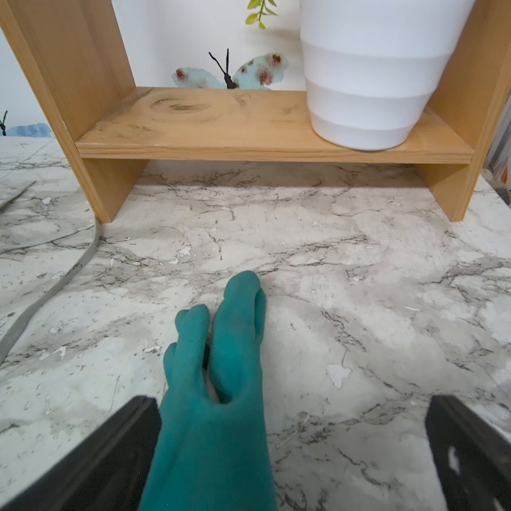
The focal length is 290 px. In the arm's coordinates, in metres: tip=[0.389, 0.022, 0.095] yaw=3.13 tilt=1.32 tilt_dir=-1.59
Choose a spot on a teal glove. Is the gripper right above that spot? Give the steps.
Teal glove: pixel (209, 468)
Where the gripper would land: (281, 486)
Gap right in the image: about -0.031 m
Gap up in the image: about -0.003 m
Image right, in the arm's axes = (cos(yaw), sin(yaw)) = (cos(3.13), sin(3.13)) = (-1.000, 0.012)
Image up, in the arm's axes = (-sin(yaw), cos(yaw)) = (-0.012, -1.000)
Move = gap right * image right + gap up * image up = -0.031 * (-1.000, 0.012) + (-0.003) * (-0.012, -1.000) = (0.031, 0.003) m
Goal = tip + move = (0.389, 0.022) + (0.031, 0.003) = (0.420, 0.025) m
Distance to move = sqrt(0.031^2 + 0.003^2) = 0.031 m
Lined up (within 0.02 m)? 0.031 >= 0.02, so no
